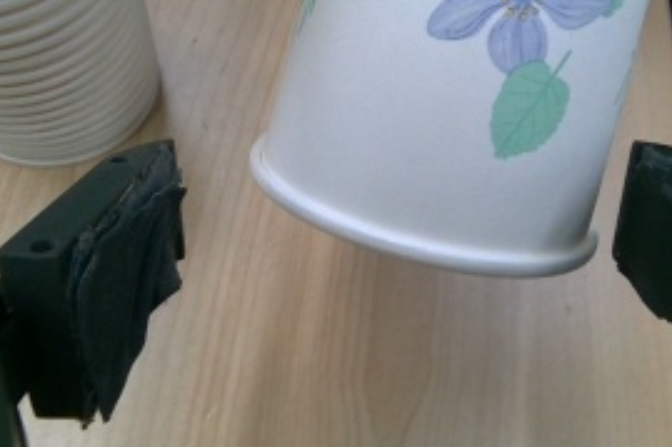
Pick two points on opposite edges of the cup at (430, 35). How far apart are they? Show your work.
Physical span ≈ 5.2 cm
Endpoints: (304, 7), (626, 80)
Span in pixels = √((626 − 304)² + (80 − 7)²) = 330 px
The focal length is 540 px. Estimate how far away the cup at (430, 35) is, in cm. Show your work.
Depth = focal length × physical span / span in pixels = 540 × 5.2 / 330 = 8.5 cm
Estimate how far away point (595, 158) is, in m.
0.087
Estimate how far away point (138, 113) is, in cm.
19.4
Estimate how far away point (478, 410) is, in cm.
18.0
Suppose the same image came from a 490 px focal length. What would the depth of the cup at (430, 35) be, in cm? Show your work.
Depth = focal length × physical span / span in pixels = 490 × 5.2 / 330 = 7.7 cm
